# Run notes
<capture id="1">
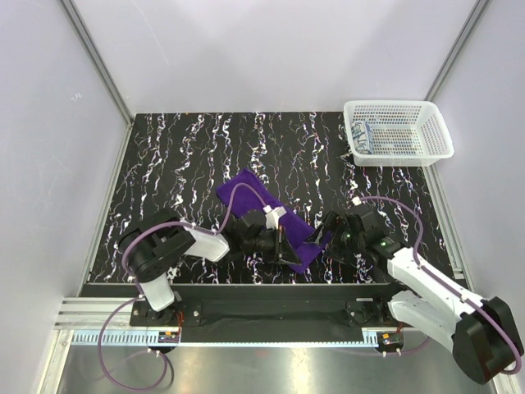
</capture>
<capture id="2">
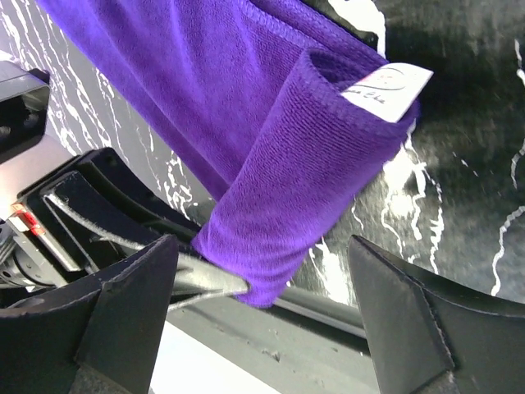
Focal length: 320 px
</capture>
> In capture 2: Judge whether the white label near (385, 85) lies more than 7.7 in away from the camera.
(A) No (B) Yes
A
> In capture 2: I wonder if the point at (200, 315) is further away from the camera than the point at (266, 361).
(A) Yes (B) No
A
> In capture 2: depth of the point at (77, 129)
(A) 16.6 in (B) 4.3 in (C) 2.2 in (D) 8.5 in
A
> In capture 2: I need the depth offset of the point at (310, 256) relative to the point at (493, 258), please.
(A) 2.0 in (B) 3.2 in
B
